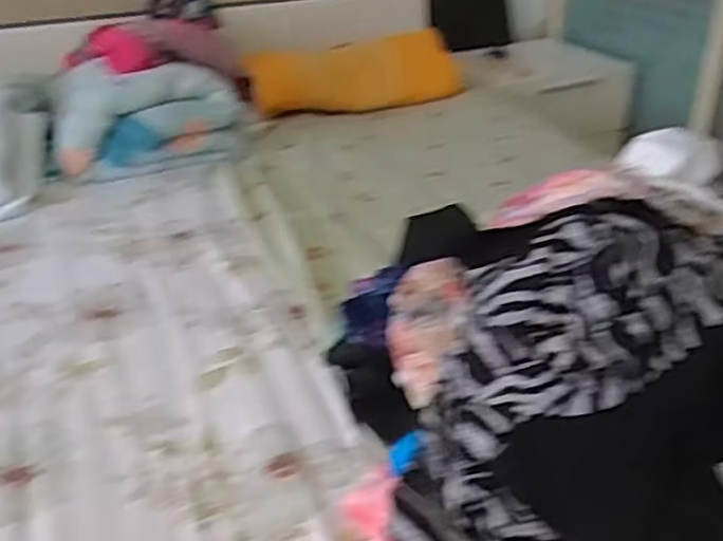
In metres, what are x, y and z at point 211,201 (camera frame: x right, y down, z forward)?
(-0.279, -0.129, 1.374)

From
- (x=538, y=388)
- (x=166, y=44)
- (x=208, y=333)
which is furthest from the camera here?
(x=166, y=44)

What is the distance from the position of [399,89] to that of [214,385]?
3.981 feet

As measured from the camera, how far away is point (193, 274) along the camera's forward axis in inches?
44.88

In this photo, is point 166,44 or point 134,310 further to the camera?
point 166,44

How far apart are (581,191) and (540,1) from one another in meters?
1.91

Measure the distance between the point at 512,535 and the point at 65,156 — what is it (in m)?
1.17

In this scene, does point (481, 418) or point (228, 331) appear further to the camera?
point (228, 331)

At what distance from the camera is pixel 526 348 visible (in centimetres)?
69.3

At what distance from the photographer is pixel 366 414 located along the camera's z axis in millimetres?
848

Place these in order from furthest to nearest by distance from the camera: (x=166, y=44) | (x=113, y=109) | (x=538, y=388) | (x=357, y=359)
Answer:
(x=166, y=44)
(x=113, y=109)
(x=357, y=359)
(x=538, y=388)

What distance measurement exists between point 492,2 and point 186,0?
961 mm

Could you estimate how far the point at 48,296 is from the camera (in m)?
1.13

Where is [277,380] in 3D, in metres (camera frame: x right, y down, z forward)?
(-0.104, 0.137, 0.912)

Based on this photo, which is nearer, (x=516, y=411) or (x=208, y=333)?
(x=516, y=411)

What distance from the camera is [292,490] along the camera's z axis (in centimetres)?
74.9

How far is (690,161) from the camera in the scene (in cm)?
84.9

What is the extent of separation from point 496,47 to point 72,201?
1.55 metres

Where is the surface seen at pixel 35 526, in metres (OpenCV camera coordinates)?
(-0.325, 0.256, 0.734)

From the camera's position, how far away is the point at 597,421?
2.278ft

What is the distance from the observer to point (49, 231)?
127.3 cm

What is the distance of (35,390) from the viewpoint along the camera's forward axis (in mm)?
922

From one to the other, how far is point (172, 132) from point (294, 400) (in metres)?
0.80
